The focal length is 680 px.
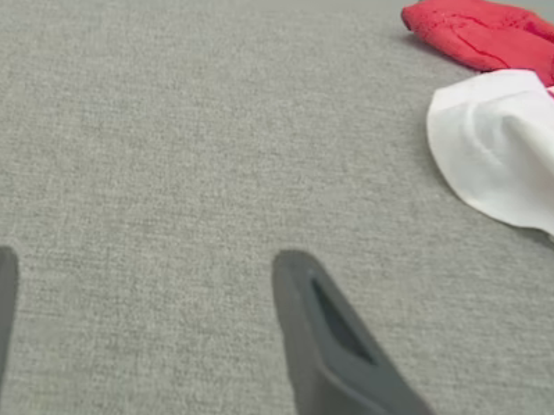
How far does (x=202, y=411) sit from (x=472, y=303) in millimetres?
89

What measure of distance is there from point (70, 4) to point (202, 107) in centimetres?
10.5

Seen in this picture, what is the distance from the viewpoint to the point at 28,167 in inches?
8.14

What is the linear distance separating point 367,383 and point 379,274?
127 millimetres

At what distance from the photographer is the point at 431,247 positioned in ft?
0.722

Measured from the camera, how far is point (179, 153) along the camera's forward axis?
22.9 centimetres

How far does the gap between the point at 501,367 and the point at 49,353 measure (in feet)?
0.388

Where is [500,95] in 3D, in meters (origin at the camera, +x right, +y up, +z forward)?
(0.076, 0.039, 0.252)

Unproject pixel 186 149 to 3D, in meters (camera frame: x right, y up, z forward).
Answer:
(-0.031, 0.020, 0.233)

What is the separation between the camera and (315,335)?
0.086 meters

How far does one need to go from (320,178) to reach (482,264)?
57 millimetres

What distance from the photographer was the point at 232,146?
0.786 ft

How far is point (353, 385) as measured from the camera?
0.079 m

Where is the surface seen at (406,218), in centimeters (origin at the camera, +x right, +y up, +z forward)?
(4.0, -0.4, 22.9)

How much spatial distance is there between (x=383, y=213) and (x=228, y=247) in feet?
0.186

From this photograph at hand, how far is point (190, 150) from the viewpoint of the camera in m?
0.232

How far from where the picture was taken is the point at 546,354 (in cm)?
19.7

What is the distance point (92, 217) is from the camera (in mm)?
196
